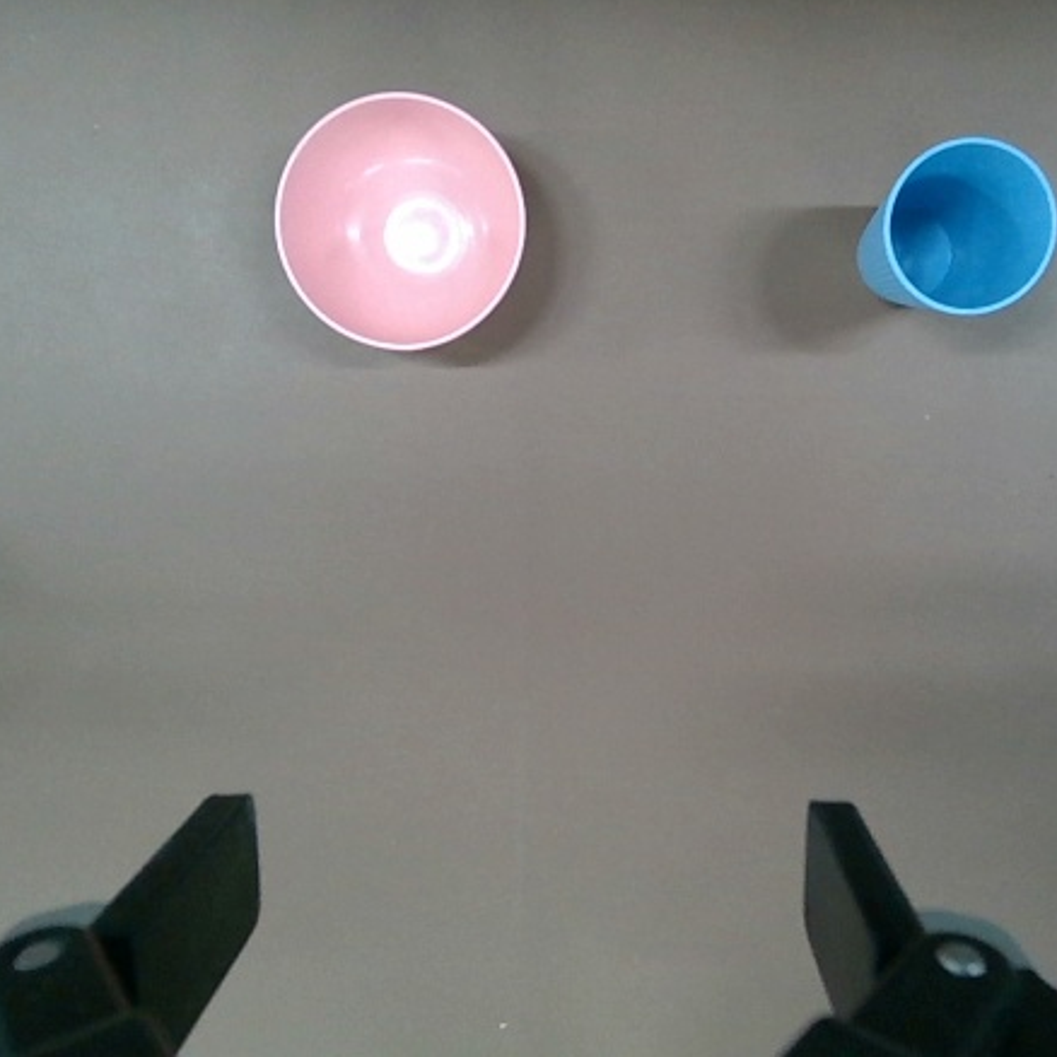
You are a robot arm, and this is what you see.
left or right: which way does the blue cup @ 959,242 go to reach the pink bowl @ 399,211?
Left

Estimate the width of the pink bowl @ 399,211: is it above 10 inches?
No

